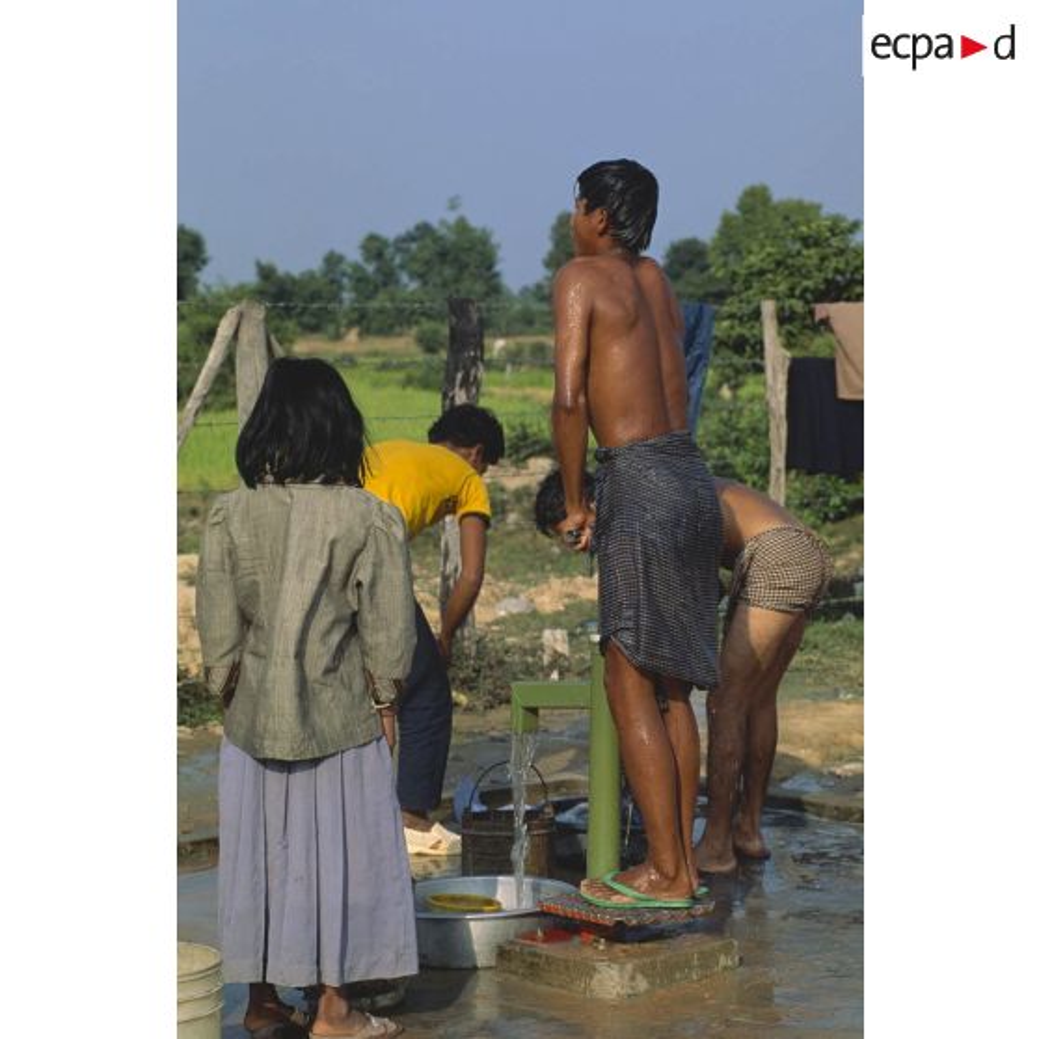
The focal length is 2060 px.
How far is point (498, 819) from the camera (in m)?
6.262
